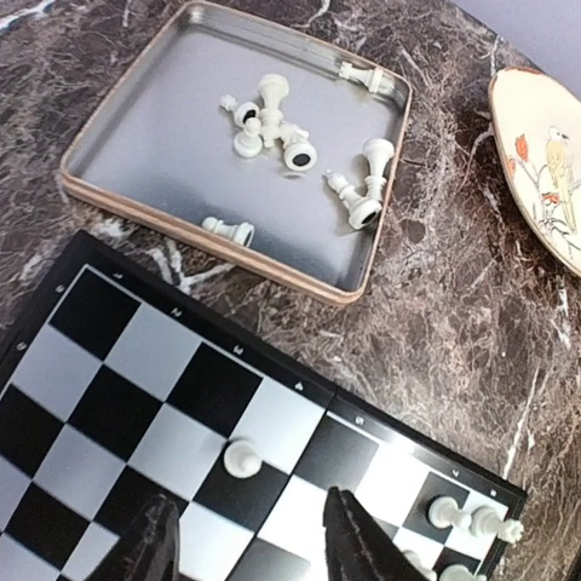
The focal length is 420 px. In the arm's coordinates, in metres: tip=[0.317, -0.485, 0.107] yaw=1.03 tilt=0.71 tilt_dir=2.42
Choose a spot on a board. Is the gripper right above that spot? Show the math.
Board: pixel (114, 398)
Where the gripper would land: (223, 470)
Offset right in the picture ≈ -0.046 m
Offset up in the picture ≈ 0.031 m
Picture right, in the arm's axes = (cos(yaw), sin(yaw)) = (cos(1.03), sin(1.03)) = (0.515, 0.857)
Picture up, in the arm's axes = (-sin(yaw), cos(yaw)) = (-0.857, 0.515)
Move = offset right × picture right + offset up × picture up = -0.046 × (0.515, 0.857) + 0.031 × (-0.857, 0.515) = (-0.050, -0.023) m
Goal = tip + move = (0.317, -0.485) + (-0.050, -0.023) = (0.267, -0.508) m
Length of the move = √((-0.050)² + (-0.023)²) = 0.055 m
Lined up (within 0.02 m)? 0.055 ≥ 0.02, so no
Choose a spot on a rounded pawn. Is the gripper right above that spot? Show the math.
Rounded pawn: pixel (241, 459)
Where the gripper would land: (223, 470)
Offset right in the picture ≈ 0.008 m
Offset up in the picture ≈ 0.005 m
Picture right, in the arm's axes = (cos(yaw), sin(yaw)) = (cos(1.03), sin(1.03)) = (0.515, 0.857)
Picture up, in the arm's axes = (-sin(yaw), cos(yaw)) = (-0.857, 0.515)
Move = offset right × picture right + offset up × picture up = 0.008 × (0.515, 0.857) + 0.005 × (-0.857, 0.515) = (0.000, 0.009) m
Goal = tip + move = (0.317, -0.485) + (0.000, 0.009) = (0.317, -0.476) m
Length of the move = √(0.000² + 0.009²) = 0.009 m
Lined up (within 0.02 m)? 0.009 < 0.02, so yes
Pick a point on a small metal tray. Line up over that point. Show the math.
Small metal tray: pixel (154, 160)
Where the gripper would land: (223, 470)
Offset right in the picture ≈ -0.037 m
Offset up in the picture ≈ 0.156 m
Picture right, in the arm's axes = (cos(yaw), sin(yaw)) = (cos(1.03), sin(1.03)) = (0.515, 0.857)
Picture up, in the arm's axes = (-sin(yaw), cos(yaw)) = (-0.857, 0.515)
Move = offset right × picture right + offset up × picture up = -0.037 × (0.515, 0.857) + 0.156 × (-0.857, 0.515) = (-0.153, 0.049) m
Goal = tip + move = (0.317, -0.485) + (-0.153, 0.049) = (0.164, -0.436) m
Length of the move = √((-0.153)² + 0.049²) = 0.161 m
Lined up to begin with (within 0.02 m)? 0.161 ≥ 0.02, so no
